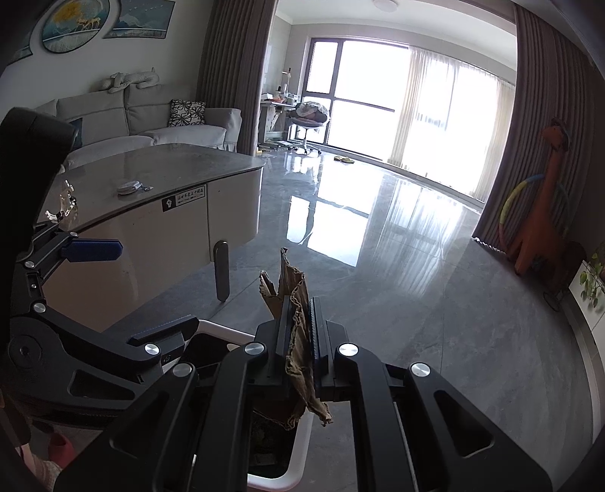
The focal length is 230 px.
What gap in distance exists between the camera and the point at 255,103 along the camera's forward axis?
1879 millimetres

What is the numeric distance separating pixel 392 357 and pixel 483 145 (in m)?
3.42

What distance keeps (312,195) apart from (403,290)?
103.5 cm

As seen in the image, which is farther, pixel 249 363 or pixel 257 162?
pixel 257 162

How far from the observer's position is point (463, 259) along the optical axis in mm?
1185

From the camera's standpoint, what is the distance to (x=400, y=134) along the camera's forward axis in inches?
114.80

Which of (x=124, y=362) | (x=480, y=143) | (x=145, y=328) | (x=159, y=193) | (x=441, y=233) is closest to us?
(x=124, y=362)

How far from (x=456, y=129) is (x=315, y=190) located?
8.320 feet

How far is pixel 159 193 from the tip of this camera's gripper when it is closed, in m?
0.37

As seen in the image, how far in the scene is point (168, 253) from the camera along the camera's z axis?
0.43 m

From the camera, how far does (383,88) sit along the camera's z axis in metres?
2.73

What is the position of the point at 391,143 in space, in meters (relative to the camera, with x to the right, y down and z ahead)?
(1.328, -1.610, 3.046)

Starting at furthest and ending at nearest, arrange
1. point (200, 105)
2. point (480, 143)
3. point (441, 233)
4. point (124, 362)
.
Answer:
point (480, 143) → point (200, 105) → point (441, 233) → point (124, 362)

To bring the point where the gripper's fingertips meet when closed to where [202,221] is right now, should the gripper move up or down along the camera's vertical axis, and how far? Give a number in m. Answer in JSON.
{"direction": "up", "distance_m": 0.102}

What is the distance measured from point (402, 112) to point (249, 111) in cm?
222.9

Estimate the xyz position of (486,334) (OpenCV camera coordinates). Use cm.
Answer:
(73.4, 33.3, 67.0)

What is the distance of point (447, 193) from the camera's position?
2.81 meters

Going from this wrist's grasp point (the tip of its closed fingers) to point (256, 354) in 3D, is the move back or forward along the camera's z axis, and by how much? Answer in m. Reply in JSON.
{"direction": "back", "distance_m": 0.060}

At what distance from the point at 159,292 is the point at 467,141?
371.6cm

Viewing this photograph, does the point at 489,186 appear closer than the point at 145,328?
No

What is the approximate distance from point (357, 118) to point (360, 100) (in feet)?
1.06

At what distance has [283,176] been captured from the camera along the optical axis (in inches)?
78.81

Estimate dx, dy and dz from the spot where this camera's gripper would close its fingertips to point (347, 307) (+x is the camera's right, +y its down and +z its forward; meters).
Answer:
(0.149, 0.150, 0.619)

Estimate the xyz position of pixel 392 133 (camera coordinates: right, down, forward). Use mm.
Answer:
(1347, -1759, 2991)

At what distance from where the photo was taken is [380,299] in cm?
80.0

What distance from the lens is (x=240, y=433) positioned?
4.1cm

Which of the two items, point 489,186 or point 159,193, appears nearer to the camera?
point 159,193
